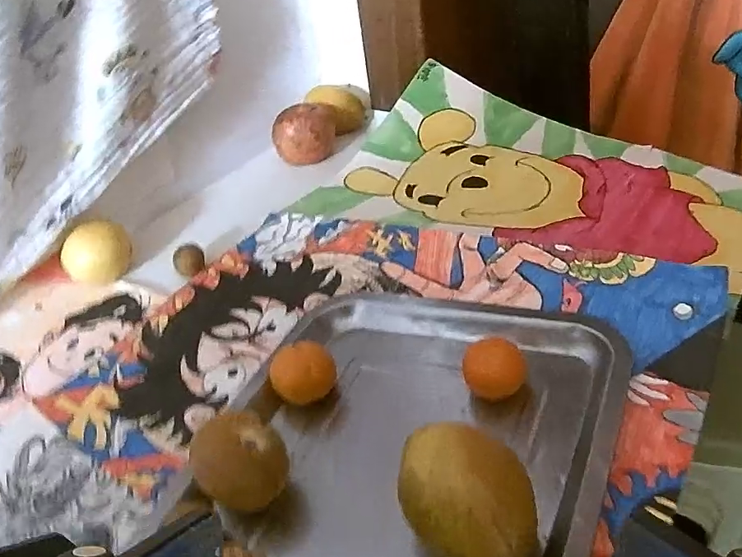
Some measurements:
When swapping the brown round fruit seen at (238,461) and the big yellow-green oval fruit seen at (467,502), which object travels toward the left of the frame: the big yellow-green oval fruit seen at (467,502) or the brown round fruit seen at (238,461)? The big yellow-green oval fruit.
Would it be a mistake to describe the big yellow-green oval fruit seen at (467,502) as being to the left of the brown round fruit seen at (238,461) in this photo? Yes.
Rotate the picture 90 degrees anticlockwise: which edge, top or bottom, is the metal tray seen at (586,378) now closer to? Top.
